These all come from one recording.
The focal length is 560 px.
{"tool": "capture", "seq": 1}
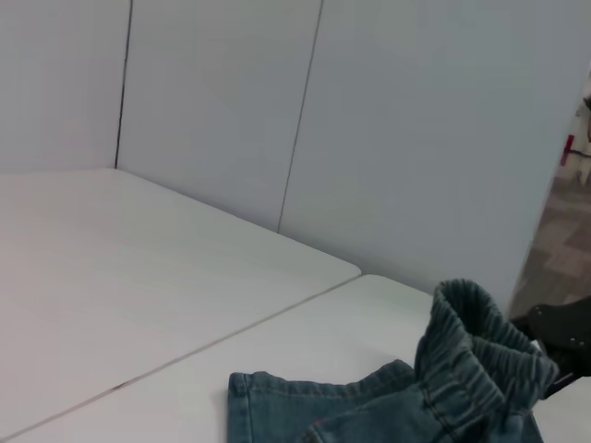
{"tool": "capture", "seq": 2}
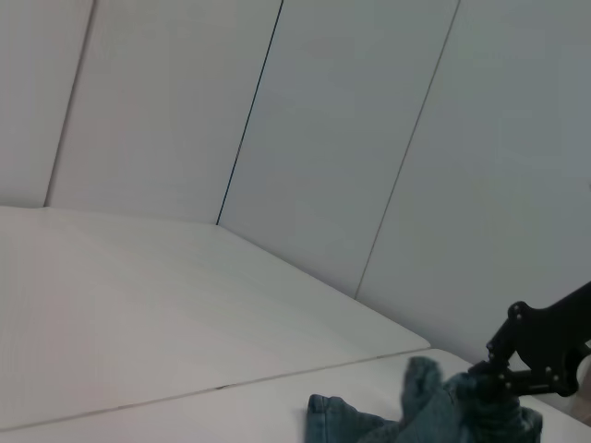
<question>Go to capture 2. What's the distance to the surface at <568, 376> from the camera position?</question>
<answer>Looks like 0.433 metres.</answer>
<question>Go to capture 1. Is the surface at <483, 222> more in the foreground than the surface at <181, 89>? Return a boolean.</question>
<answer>True</answer>
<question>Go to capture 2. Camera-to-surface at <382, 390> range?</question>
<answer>Roughly 0.680 metres from the viewpoint.</answer>
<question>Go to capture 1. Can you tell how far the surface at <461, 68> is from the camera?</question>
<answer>0.779 metres.</answer>
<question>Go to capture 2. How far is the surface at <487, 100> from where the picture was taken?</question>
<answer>It's 0.925 metres away.</answer>
